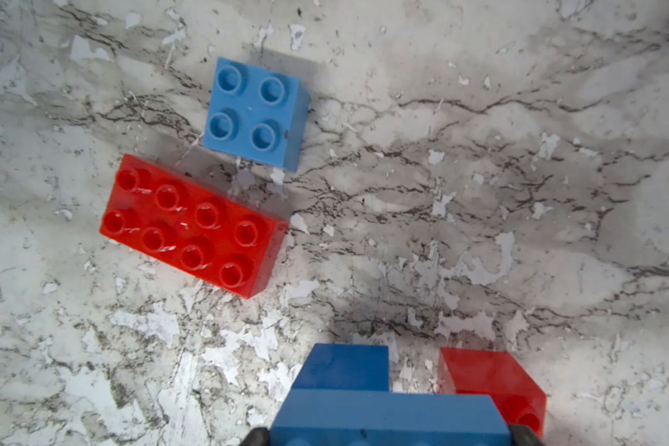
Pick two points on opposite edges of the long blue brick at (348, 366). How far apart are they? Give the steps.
Actual span ~ 3.1 cm
Edge pixels: (303, 365), (388, 368)
Span in the image = sqrt((388 - 303)**2 + (368 - 365)**2) = 85 px
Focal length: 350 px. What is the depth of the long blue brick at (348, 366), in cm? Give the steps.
Depth = focal length * actual span / span in the image = 350 * 3.1 / 85 = 12.8 cm
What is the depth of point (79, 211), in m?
0.154
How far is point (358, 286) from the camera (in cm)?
15.5
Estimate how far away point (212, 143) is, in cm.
13.2
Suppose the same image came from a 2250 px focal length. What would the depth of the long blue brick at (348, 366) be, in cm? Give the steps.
Depth = focal length * actual span / span in the image = 2250 * 3.1 / 85 = 82.1 cm
